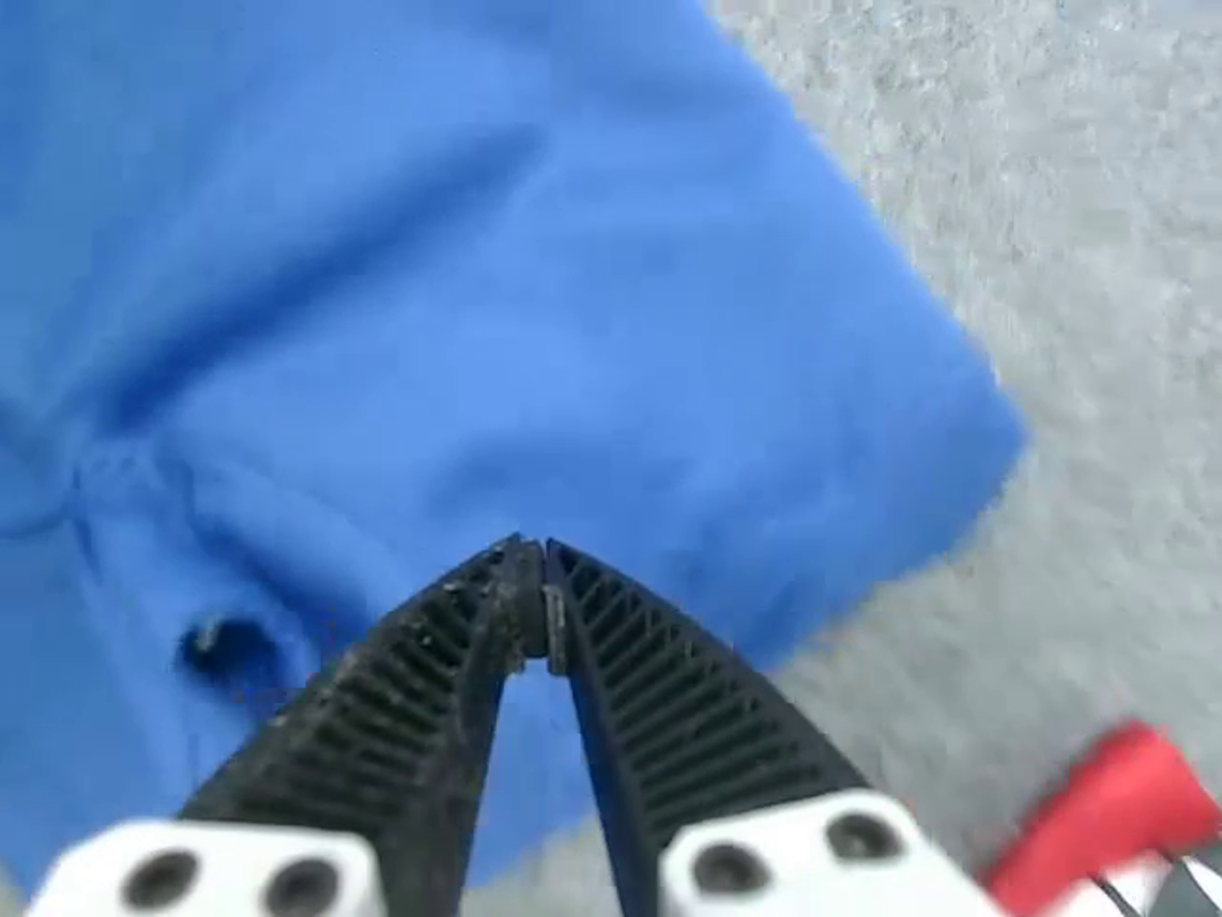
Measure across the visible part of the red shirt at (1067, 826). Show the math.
True span: about 5.7 cm
Opposite edges: (997, 858), (1192, 771)
Apparent span = sqrt((1192 - 997)^2 + (858 - 771)^2) = 214 px
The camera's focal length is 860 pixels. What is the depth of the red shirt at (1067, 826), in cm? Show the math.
Depth = focal length * true span / apparent span = 860 * 5.7 / 214 = 22.9 cm
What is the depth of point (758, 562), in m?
0.199
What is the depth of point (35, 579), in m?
0.174
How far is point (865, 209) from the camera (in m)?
0.202
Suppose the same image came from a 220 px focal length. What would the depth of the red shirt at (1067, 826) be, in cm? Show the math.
Depth = focal length * true span / apparent span = 220 * 5.7 / 214 = 5.9 cm
